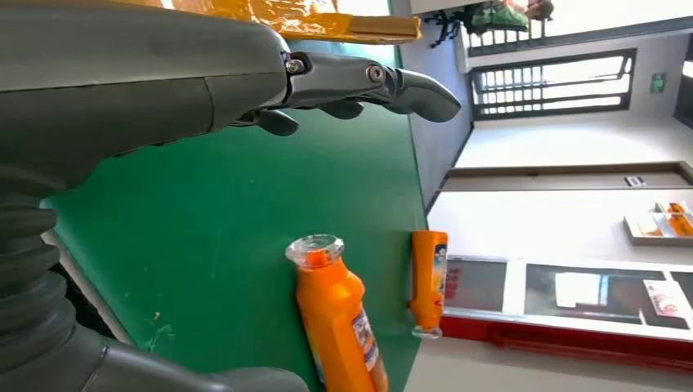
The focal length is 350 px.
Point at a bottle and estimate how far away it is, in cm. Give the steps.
Position in the image: (429, 241)
Edges: (412, 284), (444, 285)
Span in pixels = sqrt((444 - 412)^2 + (285 - 284)^2) = 32 px
Real span: about 5.8 cm
Depth = focal length * real span / span in pixels = 350 * 5.8 / 32 = 63.4 cm
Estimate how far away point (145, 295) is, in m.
0.26
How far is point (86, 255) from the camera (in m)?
0.23
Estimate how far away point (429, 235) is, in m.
0.66
